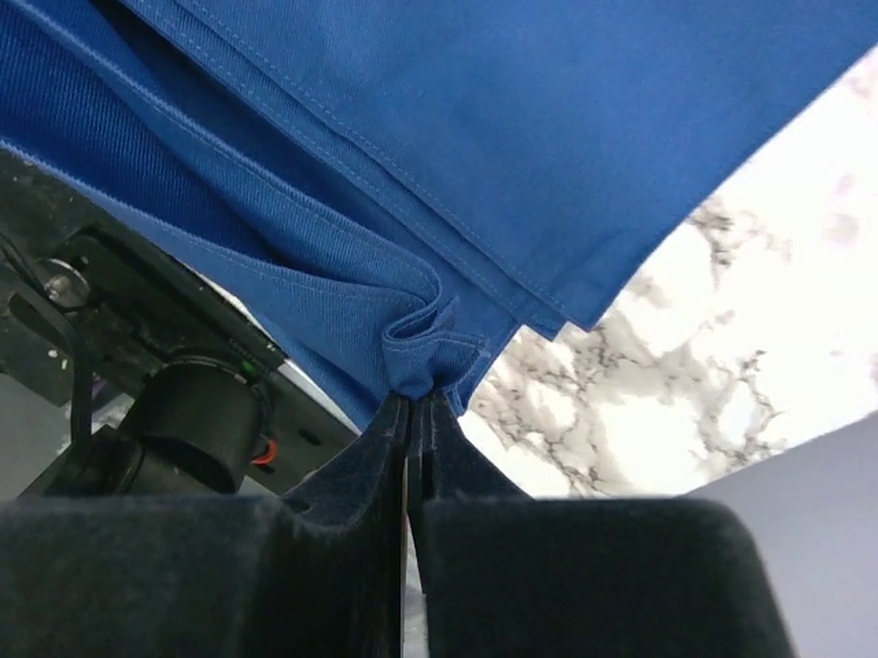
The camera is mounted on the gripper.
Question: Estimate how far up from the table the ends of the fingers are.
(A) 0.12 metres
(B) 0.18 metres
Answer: (A) 0.12 metres

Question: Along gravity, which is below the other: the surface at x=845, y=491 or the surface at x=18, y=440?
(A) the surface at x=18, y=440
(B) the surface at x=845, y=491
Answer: (A) the surface at x=18, y=440

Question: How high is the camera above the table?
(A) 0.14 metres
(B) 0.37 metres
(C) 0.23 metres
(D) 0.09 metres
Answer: (C) 0.23 metres

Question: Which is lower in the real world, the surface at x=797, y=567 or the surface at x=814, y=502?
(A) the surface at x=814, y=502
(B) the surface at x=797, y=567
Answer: (A) the surface at x=814, y=502

